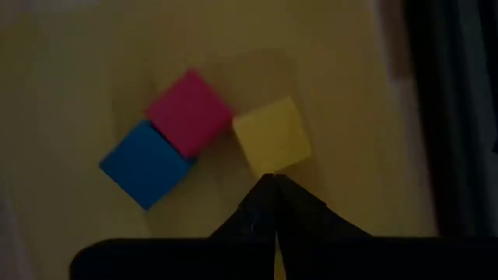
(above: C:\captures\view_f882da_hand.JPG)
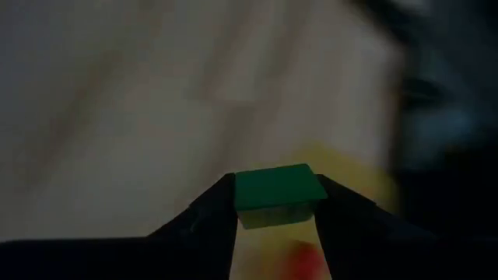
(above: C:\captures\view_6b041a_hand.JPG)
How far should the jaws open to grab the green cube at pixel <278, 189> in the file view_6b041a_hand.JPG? Around 2.2 centimetres across.
